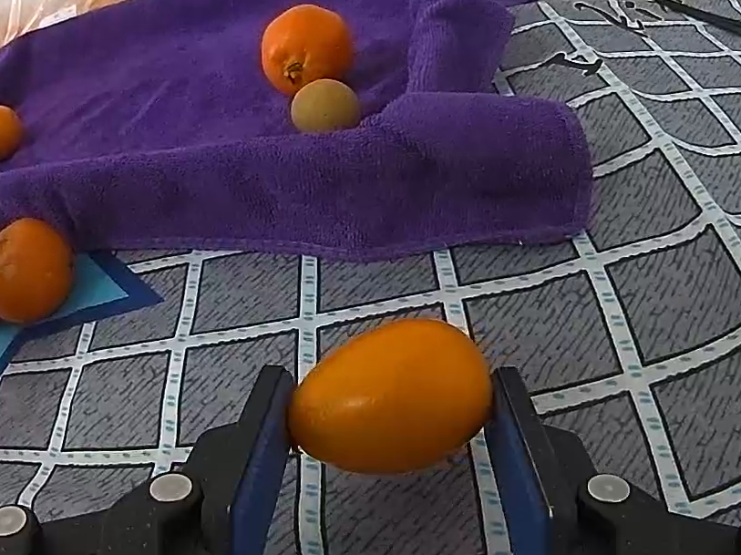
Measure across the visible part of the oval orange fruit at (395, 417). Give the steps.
Actual size ≈ 2.8 cm
Opposite edges: (362, 334), (416, 469)
Size in the image = √((416 − 362)² + (469 − 334)²) = 145 px
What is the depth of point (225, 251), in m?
0.193
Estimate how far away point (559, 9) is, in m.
0.276
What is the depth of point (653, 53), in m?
0.235
